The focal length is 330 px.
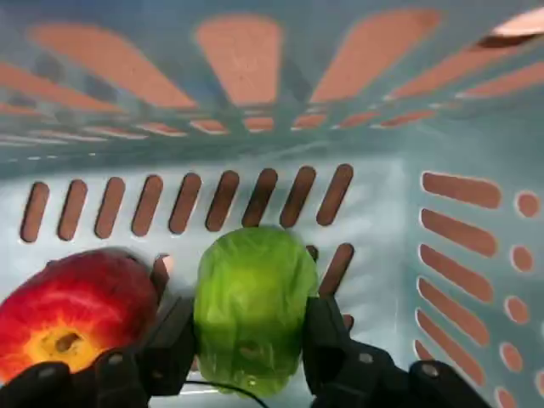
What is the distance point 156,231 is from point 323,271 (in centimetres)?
10.2

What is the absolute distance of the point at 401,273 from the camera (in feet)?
0.644

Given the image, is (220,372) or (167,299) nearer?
(220,372)

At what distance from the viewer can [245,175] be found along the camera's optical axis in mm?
188

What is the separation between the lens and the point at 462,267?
0.145 metres

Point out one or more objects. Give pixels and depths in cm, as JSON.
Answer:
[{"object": "red apple", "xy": [81, 310], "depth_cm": 14.2}, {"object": "green apple", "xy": [255, 297], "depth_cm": 12.2}, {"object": "basket", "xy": [375, 280], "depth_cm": 20.2}]

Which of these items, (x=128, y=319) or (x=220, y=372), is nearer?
(x=220, y=372)

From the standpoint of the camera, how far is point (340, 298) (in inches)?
8.02

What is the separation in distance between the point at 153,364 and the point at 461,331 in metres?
0.132

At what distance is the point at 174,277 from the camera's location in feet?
0.654

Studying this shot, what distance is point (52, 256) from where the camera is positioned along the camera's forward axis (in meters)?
0.194

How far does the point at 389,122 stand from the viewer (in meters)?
0.145

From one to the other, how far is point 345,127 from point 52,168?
0.533 feet

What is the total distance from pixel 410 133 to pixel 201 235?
12.8 cm

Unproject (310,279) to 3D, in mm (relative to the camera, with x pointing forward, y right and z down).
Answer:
(141, 15, 31)

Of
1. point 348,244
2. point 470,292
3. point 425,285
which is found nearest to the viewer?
point 470,292

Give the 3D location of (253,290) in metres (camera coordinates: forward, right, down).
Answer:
(0.123, -0.008, 0.031)

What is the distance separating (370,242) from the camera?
19.7cm
